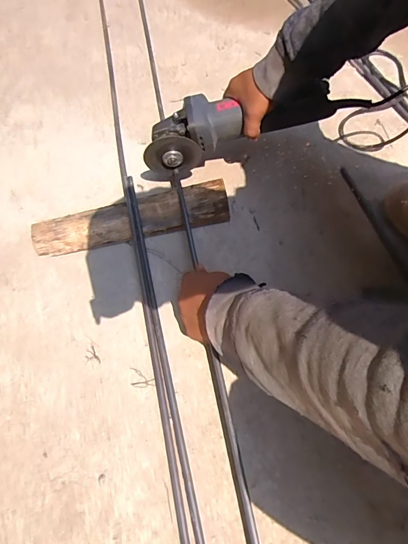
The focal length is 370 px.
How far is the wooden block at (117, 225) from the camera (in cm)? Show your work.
Edges: (31, 239), (228, 200)
Real size ≈ 30.4 cm
Size in the image = √((228 − 31)² + (239 − 200)²) = 201 px
Distance from the camera = focal length × real size ÷ size in the image = 370 × 30.4 ÷ 201 = 56.0 cm
